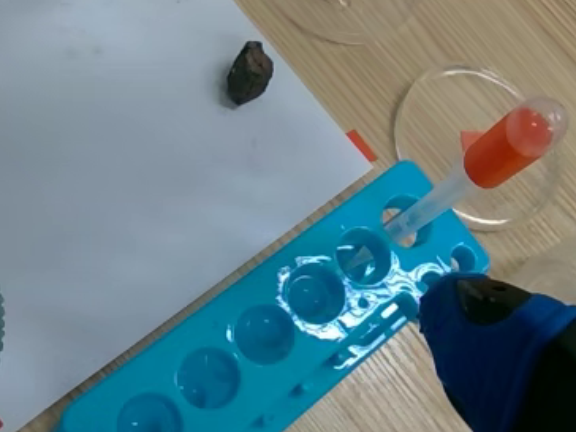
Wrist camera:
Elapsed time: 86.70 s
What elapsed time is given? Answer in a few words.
86.70 s
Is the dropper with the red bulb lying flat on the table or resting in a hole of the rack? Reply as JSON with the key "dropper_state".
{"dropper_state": "resting in a hole of the rack"}
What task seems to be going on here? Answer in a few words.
A tabletop science experiment
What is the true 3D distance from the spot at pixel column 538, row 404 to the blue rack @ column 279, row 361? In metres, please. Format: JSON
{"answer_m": 0.111}
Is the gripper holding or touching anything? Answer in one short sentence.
The gripper's blue tip is at the end of the blue rack, but it doesn't appear to be holding anything.
